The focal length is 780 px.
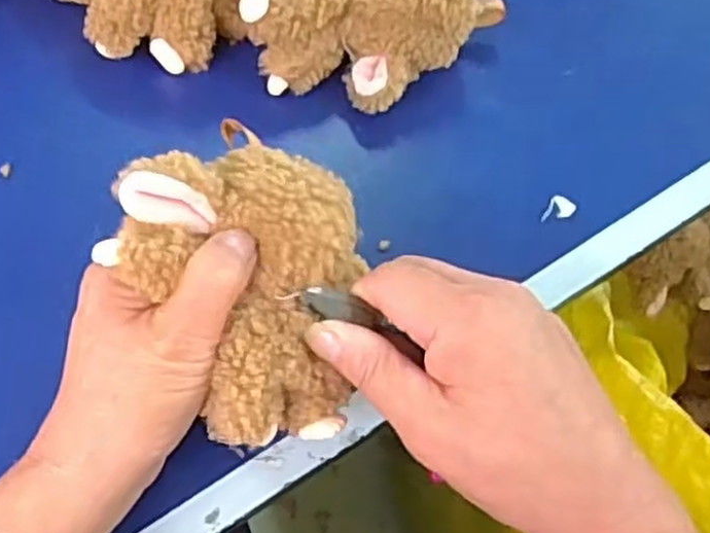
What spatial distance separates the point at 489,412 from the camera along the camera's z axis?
278mm

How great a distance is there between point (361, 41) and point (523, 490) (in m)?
0.264

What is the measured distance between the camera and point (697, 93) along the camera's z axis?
0.486 m

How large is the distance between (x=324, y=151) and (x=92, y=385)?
0.668 ft

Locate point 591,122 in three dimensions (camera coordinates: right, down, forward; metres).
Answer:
(0.131, -0.081, 0.469)

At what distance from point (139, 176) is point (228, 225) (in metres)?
0.042

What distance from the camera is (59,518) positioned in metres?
0.277

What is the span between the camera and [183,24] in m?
0.427

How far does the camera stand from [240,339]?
0.991ft

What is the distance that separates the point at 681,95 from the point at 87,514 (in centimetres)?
40.0

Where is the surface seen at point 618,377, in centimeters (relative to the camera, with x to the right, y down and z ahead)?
(18.1, 7.9, 57.3)

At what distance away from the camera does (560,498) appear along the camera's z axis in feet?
0.910

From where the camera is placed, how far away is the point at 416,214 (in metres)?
0.430

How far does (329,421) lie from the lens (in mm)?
321

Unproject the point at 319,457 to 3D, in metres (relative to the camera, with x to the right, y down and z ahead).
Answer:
(-0.018, 0.089, 0.361)

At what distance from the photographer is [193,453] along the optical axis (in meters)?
0.349

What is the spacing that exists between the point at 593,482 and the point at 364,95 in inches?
9.55
